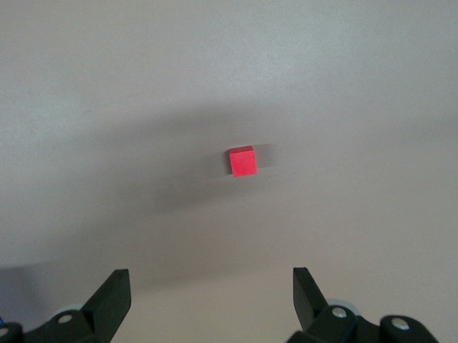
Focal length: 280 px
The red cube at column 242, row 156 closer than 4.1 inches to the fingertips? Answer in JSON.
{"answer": false}
